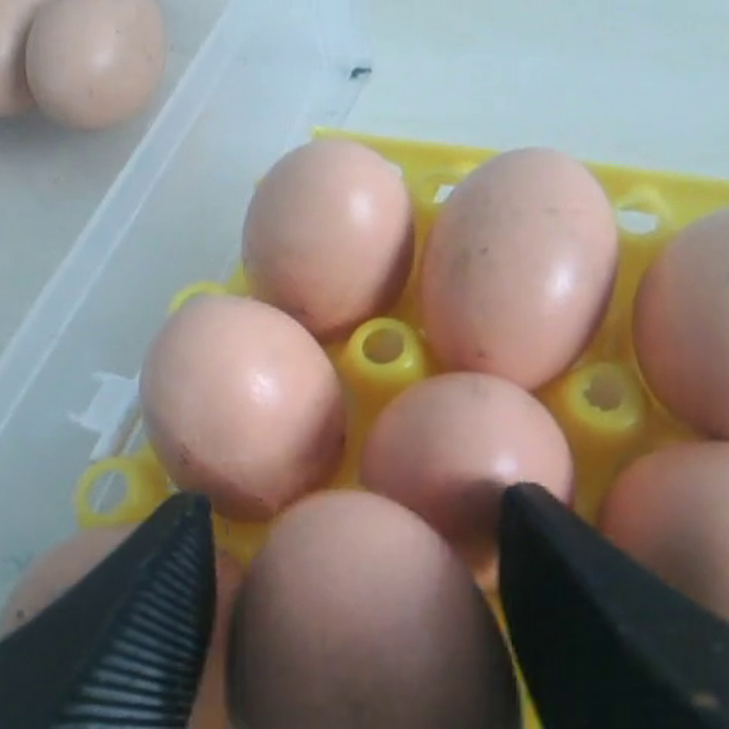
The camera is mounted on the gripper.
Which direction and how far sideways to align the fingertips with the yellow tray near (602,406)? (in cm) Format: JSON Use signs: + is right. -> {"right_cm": 5.2}
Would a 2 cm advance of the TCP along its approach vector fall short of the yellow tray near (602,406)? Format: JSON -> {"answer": true}
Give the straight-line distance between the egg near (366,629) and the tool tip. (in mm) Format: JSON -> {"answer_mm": 26}
